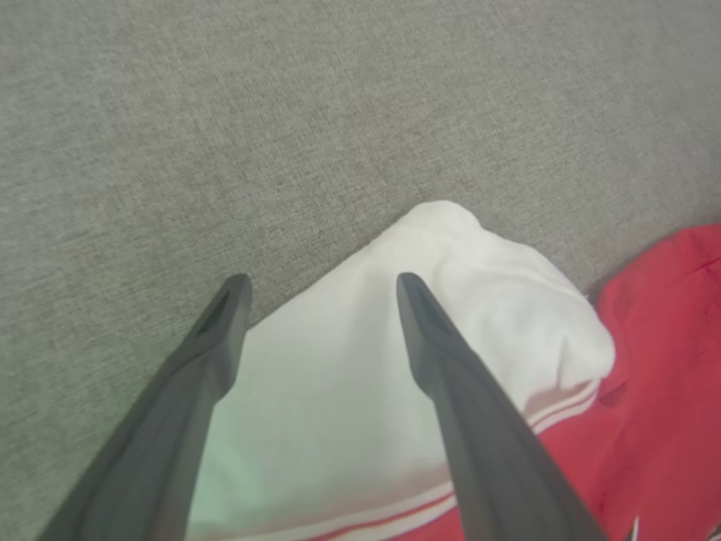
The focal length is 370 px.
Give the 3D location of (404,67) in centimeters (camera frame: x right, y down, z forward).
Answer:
(2.0, -9.4, 16.7)

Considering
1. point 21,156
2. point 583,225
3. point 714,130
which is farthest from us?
point 714,130

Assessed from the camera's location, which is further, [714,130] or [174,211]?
[714,130]

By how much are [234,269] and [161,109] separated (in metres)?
0.068

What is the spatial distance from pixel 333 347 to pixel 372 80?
4.58 inches

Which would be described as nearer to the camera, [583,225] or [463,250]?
[463,250]

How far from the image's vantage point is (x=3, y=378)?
10.6 cm

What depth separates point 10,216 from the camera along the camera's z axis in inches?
4.46

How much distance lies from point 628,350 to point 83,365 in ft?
0.709

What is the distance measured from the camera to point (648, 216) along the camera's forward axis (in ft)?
0.645

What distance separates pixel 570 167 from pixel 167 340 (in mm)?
195

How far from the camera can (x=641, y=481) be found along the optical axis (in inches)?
6.53

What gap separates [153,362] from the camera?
11.9 cm

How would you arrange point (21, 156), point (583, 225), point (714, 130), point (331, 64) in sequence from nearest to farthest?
1. point (21, 156)
2. point (331, 64)
3. point (583, 225)
4. point (714, 130)

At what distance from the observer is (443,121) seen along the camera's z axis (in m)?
0.167

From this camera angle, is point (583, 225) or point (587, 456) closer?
point (587, 456)

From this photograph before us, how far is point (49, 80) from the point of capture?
0.125 meters

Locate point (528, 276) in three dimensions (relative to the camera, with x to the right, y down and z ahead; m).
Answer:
(0.063, 0.002, 0.143)

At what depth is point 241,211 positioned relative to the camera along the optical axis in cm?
13.5

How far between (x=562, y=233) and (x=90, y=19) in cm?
22.3

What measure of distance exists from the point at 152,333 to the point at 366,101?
0.409ft

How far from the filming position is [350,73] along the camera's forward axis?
0.158 metres

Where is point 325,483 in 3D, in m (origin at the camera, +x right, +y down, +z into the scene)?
(-0.011, 0.066, 0.116)
